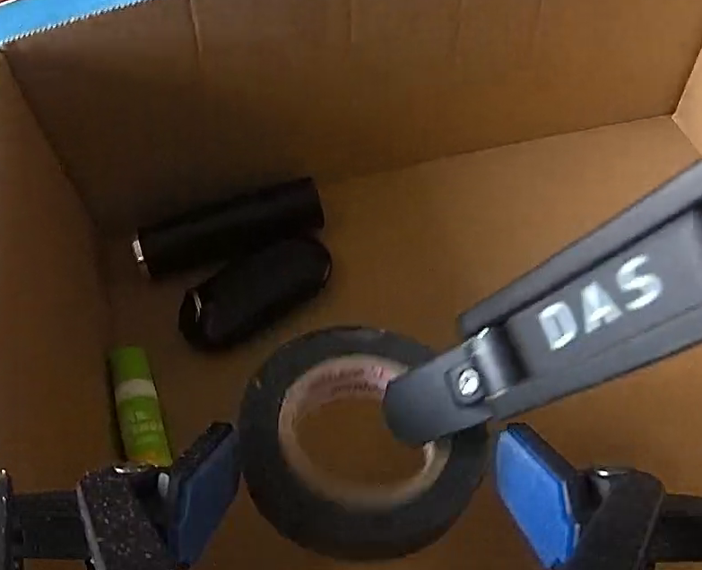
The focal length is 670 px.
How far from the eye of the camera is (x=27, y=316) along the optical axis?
171 millimetres

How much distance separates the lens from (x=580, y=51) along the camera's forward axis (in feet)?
0.913

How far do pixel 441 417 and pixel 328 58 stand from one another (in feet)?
0.539

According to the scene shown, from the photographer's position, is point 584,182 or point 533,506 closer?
point 533,506

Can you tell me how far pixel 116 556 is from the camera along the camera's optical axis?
7.3 cm

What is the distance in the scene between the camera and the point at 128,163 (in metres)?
0.257

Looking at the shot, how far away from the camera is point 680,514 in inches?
3.39

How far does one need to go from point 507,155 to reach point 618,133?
0.065 metres

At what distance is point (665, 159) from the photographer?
311 millimetres

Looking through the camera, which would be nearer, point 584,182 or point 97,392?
point 97,392

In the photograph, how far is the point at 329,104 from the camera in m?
0.267

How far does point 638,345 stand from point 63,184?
0.717ft

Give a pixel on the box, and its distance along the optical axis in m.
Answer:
(543,47), 0.271 m

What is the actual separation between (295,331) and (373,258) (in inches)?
1.85

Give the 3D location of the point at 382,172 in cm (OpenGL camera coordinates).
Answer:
(1.4, 5.2, -30.7)

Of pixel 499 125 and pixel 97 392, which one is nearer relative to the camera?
pixel 97 392

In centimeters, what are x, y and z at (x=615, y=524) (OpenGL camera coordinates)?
(3.5, -3.2, -8.0)

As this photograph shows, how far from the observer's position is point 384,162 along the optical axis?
30.3 centimetres
